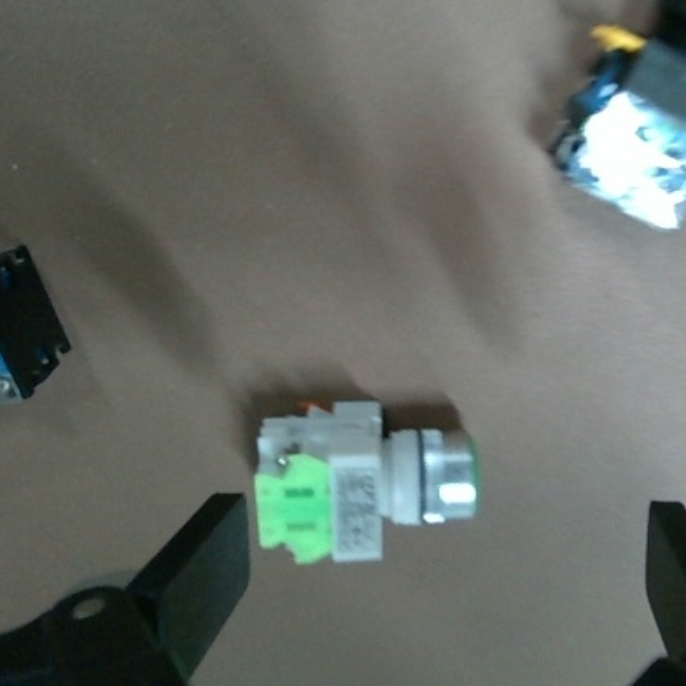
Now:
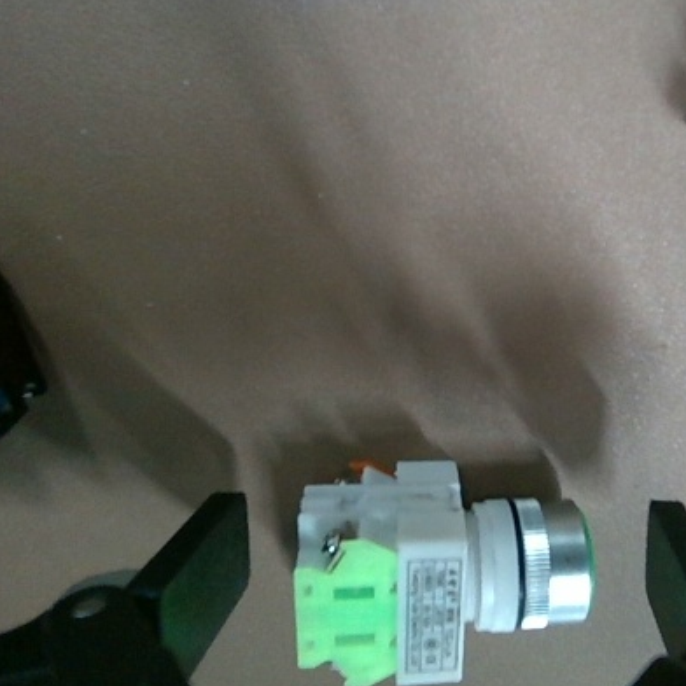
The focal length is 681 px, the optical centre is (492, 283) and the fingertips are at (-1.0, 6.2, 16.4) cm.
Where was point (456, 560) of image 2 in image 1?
[371, 469]
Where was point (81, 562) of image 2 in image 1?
[98, 476]
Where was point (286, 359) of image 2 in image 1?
[249, 325]
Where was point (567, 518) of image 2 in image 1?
[460, 443]
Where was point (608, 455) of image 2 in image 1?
[497, 398]
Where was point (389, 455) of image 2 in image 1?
[328, 396]
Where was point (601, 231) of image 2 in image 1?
[483, 229]
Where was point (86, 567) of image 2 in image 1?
[102, 480]
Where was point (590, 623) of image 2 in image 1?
[478, 520]
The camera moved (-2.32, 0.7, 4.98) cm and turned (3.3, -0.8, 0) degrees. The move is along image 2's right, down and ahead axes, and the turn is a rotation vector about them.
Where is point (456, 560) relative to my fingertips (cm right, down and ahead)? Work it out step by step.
Match in image 1: (371, 469)
Lens distortion: small
Corrected for the turn = (371, 469) rotated by (-3.3, 0.8, 0) degrees = (379, 511)
Parallax in x = 379 - 456 = -77 px
Pixels from centre = 379 - 492 = -113 px
Depth = (focal length * move right - pixels from centre * move ahead) / parallax = (681 * (-2.32) - (-113) * 4.98) / (-77) = (-1579.92 - (-562.74)) / (-77) = -1017.18 / (-77) = 13.2 cm
Right of the camera = (x - centre x) * depth / focal length = (456 - 492) * 13.2 / 681 = -0.7 cm
Down from the camera = (y - centre y) * depth / focal length = (560 - 283) * 13.2 / 681 = 5.4 cm
Offset = (right, down, depth) - fingertips = (-0.7, 5.4, 13.2) - (-1.0, 6.2, 16.4) = (0.3, -0.8, -3.2) cm
Would the fingertips close on that exact spot? maybe
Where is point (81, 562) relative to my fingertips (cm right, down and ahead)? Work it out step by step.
Match in image 1: (98, 476)
Lens distortion: small
Corrected for the turn = (98, 476) rotated by (-3.3, 0.8, 0) degrees = (104, 517)
Parallax in y = 517 - 562 = -45 px
Pixels from centre = 517 - 283 = 234 px
Depth = (focal length * move down - pixels from centre * move ahead) / parallax = (681 * 0.7 - 234 * 4.98) / (-45) = (476.7 - 1165.32) / (-45) = -688.62 / (-45) = 15.3 cm
Right of the camera = (x - centre x) * depth / focal length = (81 - 492) * 15.3 / 681 = -9.2 cm
Down from the camera = (y - centre y) * depth / focal length = (562 - 283) * 15.3 / 681 = 6.3 cm
Offset = (right, down, depth) - fingertips = (-9.2, 6.3, 15.3) - (-1.0, 6.2, 16.4) = (-8.2, 0.1, -1.1) cm
Would the fingertips close on that exact spot? no
